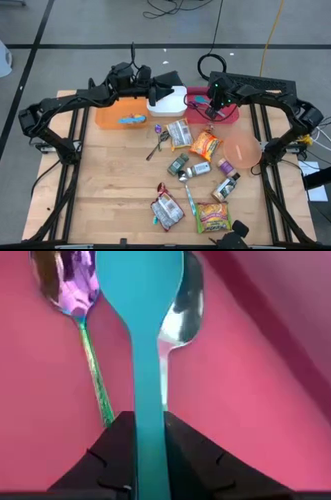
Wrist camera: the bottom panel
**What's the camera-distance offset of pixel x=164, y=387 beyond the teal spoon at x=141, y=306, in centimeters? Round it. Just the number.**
5

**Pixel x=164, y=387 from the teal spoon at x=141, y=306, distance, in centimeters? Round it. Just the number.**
6

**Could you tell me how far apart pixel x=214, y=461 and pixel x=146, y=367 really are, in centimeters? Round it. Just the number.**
4

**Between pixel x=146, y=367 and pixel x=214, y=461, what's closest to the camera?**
pixel x=214, y=461

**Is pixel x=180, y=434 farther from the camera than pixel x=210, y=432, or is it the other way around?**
pixel x=210, y=432

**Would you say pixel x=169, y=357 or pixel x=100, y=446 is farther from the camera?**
pixel x=169, y=357

